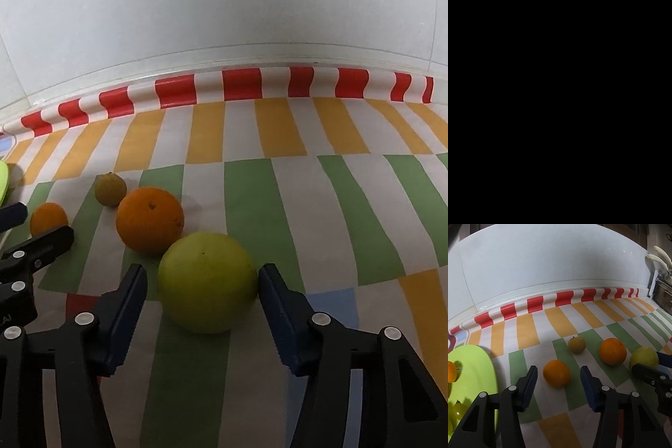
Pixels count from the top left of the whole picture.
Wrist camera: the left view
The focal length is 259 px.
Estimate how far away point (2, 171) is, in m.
0.24
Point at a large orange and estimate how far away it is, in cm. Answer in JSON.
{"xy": [150, 221], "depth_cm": 14.1}
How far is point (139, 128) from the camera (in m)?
0.27
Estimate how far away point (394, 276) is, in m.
0.12
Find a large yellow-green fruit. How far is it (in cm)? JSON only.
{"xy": [207, 282], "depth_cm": 10.0}
